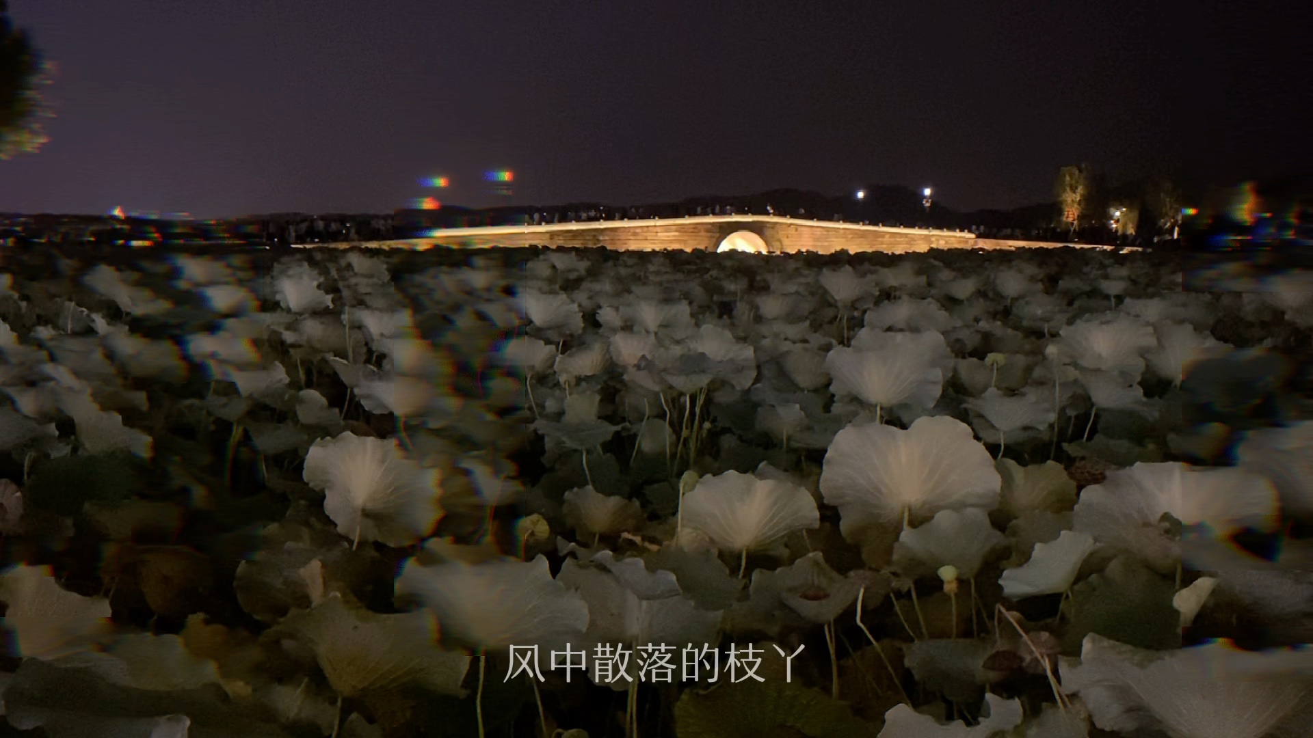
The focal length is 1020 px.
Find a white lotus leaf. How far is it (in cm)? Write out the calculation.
Pixel: (1178, 499)
Edge pixels: (1076, 515), (1275, 497)
Span in pixels = √((1275 − 1076)² + (515 − 497)²) = 200 px
Physical span ≈ 47.0 cm
Depth = focal length × physical span ÷ span in pixels = 1020 × 47.0 ÷ 200 = 239.7 cm
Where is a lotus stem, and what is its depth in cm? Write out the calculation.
Pixel: (879, 649)
Edge pixels: (857, 591), (907, 705)
Span in pixels = √((907 − 857)² + (705 − 591)²) = 124 px
Physical span ≈ 28.6 cm
Depth = focal length × physical span ÷ span in pixels = 1020 × 28.6 ÷ 124 = 235.3 cm
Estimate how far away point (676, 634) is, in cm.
206.1
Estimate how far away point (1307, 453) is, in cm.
250.8
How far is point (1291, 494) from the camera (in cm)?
247.0
